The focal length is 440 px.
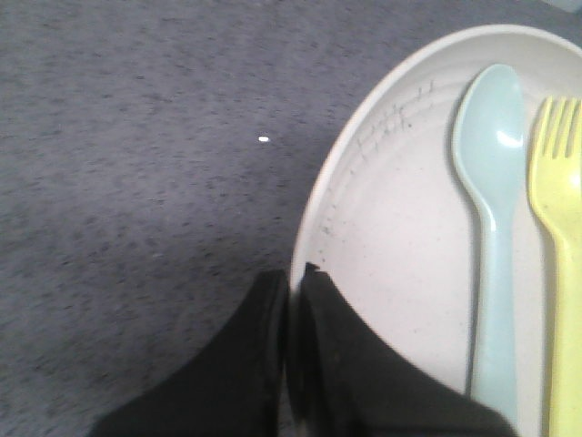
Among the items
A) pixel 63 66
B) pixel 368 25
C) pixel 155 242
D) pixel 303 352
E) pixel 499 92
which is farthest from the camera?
pixel 368 25

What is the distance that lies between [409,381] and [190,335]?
0.20 meters

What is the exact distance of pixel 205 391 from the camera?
0.212 feet

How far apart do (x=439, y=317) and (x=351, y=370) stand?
0.398ft

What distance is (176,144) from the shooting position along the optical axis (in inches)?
11.40

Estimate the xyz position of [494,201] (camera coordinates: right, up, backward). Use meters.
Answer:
(0.087, -0.001, -0.192)

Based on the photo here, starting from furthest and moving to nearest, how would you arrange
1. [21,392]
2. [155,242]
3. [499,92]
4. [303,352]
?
1. [155,242]
2. [21,392]
3. [499,92]
4. [303,352]

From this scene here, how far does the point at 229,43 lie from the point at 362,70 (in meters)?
0.11

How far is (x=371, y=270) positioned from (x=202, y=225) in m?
0.14

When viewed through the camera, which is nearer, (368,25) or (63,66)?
(63,66)

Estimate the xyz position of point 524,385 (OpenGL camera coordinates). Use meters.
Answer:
(0.101, -0.081, -0.194)

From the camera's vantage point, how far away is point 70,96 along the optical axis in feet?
0.91

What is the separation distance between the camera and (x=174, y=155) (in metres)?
0.29

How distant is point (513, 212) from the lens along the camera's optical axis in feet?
0.65

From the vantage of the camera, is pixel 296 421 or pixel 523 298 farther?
pixel 523 298

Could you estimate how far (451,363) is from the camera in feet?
0.59

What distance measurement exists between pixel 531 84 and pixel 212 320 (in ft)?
0.66

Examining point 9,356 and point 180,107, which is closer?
point 9,356

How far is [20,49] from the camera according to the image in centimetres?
27.8

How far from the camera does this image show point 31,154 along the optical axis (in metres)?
0.26

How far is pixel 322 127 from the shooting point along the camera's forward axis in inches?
13.14

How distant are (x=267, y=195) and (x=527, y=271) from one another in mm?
159

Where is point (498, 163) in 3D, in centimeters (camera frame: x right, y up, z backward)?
(9.0, 1.5, -19.4)
